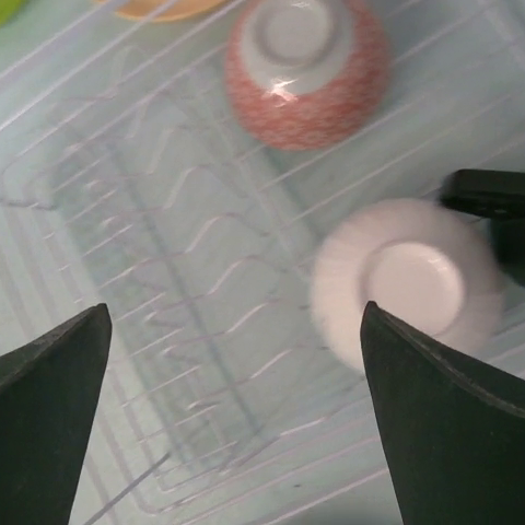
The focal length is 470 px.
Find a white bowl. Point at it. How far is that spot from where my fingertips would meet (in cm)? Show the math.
Where the fingertips would meet: at (234, 316), depth: about 14.9 cm
White bowl: at (407, 259), depth: about 25.0 cm
Forward = object depth - fingertip depth = 25.0 - 14.9 = 10.1 cm
Right of the fingertips: about 9.1 cm
Down from the fingertips: about -1.8 cm
Straight-line distance = sqrt(forward^2 + right^2 + down^2) = sqrt(10.1^2 + 9.1^2 + (-1.8)^2) = 13.7 cm
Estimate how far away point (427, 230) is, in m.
0.26
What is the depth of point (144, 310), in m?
0.39
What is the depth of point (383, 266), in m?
0.25
